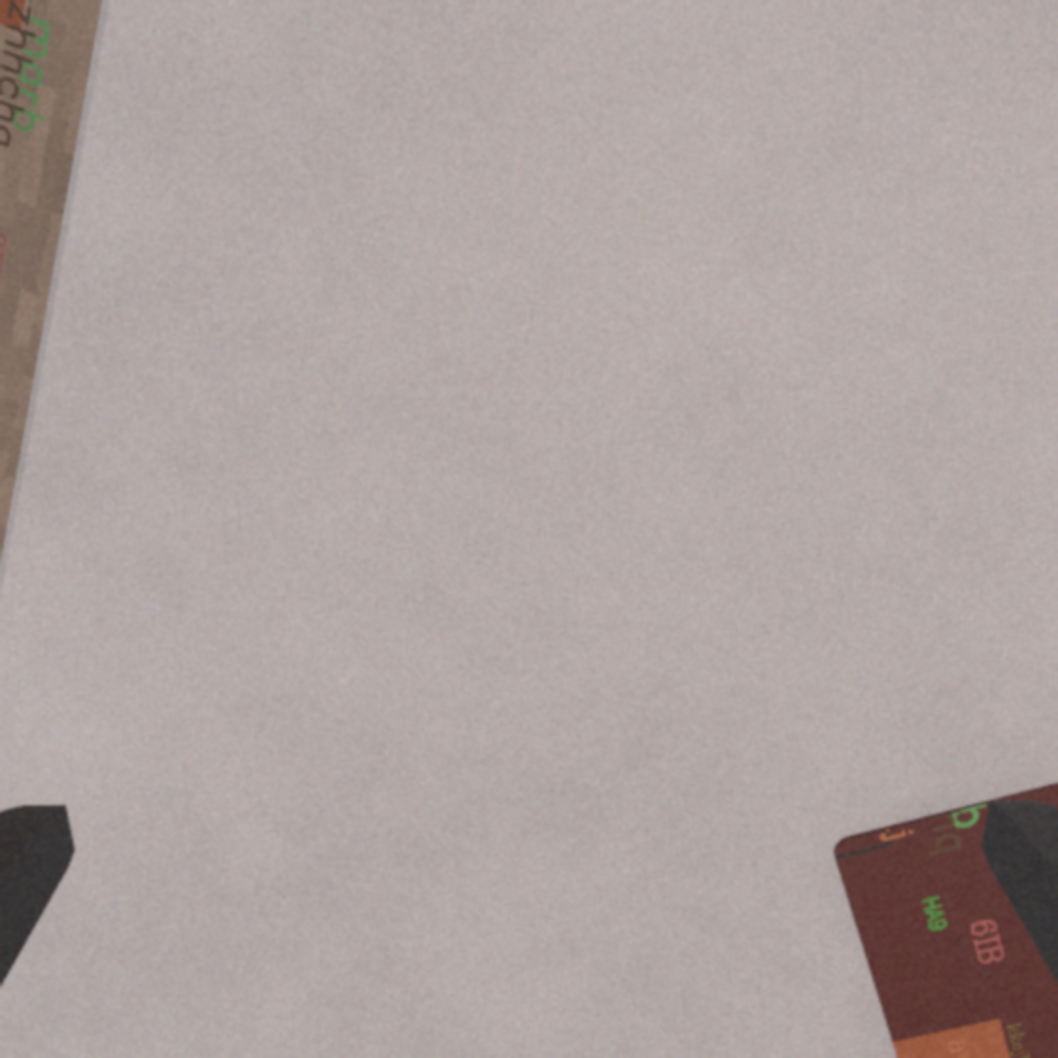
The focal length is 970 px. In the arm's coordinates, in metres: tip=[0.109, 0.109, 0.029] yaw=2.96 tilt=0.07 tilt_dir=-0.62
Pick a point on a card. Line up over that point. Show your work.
Card: pixel (949, 939)
Going straight down, the gripper lands at: (550, 585)
Offset right in the picture ≈ 0.070 m
Offset up in the picture ≈ -0.066 m
Picture right, in the arm's axes = (cos(yaw), sin(yaw)) = (cos(2.96), sin(2.96)) = (-0.984, 0.181)
Picture up, in the arm's axes = (-sin(yaw), cos(yaw)) = (-0.181, -0.984)
Move = offset right × picture right + offset up × picture up = 0.070 × (-0.984, 0.181) + (-0.066) × (-0.181, -0.984) = (-0.057, 0.078) m
Goal = tip + move = (0.109, 0.109) + (-0.057, 0.078) = (0.052, 0.187) m
Length of the move = √((-0.057)² + 0.078²) = 0.097 m
Lined up before moving (within 0.02 m)? 0.097 ≥ 0.02, so no
